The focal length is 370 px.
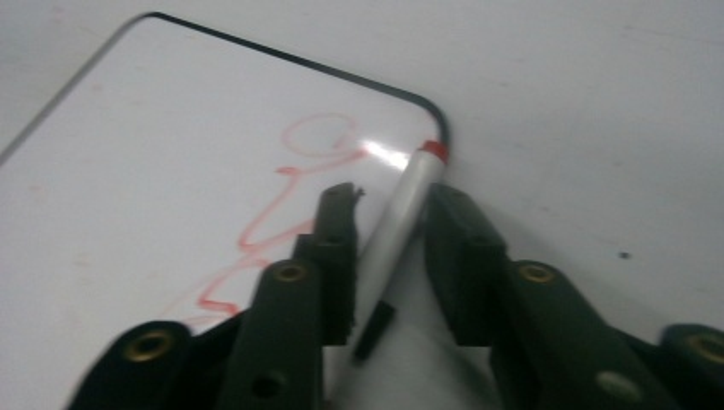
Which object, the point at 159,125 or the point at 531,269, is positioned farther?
the point at 159,125

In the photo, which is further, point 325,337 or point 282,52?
point 282,52

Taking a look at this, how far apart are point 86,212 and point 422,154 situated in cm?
15.0

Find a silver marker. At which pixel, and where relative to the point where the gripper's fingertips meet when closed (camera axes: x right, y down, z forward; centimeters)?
[402, 212], offset (0.2, -0.4, -1.5)

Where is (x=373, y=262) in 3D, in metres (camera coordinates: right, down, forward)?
(0.003, 0.017, 0.111)

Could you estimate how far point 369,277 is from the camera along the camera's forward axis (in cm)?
10.9

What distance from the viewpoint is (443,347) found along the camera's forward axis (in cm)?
10.2

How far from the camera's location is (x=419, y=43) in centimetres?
15.0

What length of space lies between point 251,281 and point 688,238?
0.13m

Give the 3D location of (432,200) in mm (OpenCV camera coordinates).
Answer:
(18, -1, 92)

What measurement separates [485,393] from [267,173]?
10.2 cm

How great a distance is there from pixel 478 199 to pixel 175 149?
12.9 cm

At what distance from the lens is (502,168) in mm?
118

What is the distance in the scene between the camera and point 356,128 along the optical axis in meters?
0.14

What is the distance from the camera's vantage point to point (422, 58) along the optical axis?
0.480ft

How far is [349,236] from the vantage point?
7.9 centimetres

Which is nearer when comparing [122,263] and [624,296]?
[624,296]

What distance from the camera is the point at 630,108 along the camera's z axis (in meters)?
0.11
